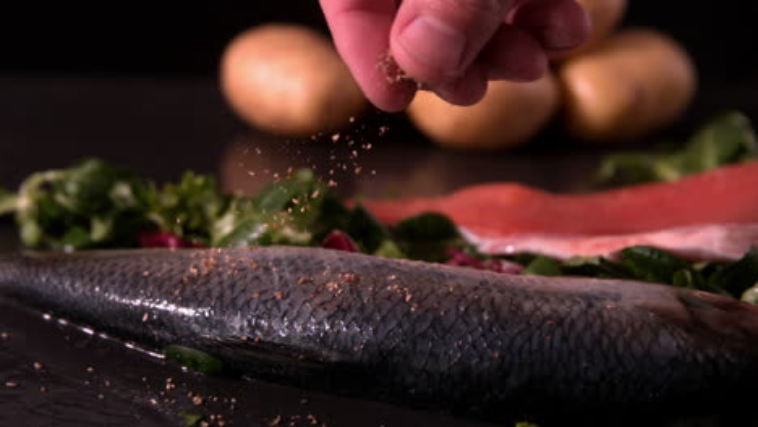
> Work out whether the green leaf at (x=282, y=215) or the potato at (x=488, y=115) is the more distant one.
The potato
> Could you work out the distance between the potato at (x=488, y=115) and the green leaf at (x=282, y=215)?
28.6 cm
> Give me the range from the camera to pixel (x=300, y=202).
65.4 cm
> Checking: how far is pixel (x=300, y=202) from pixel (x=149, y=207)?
11.5 cm
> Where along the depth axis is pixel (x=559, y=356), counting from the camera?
57.7 cm
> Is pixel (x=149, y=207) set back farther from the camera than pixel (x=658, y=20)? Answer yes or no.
No
